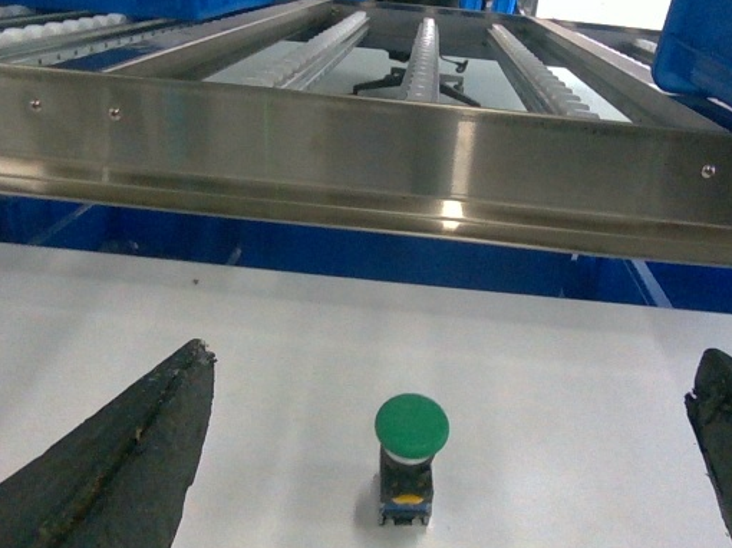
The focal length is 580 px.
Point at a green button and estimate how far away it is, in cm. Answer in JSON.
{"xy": [412, 423], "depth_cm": 29.4}
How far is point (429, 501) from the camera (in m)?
0.312
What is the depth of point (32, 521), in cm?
6.2
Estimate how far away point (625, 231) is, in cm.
42.3
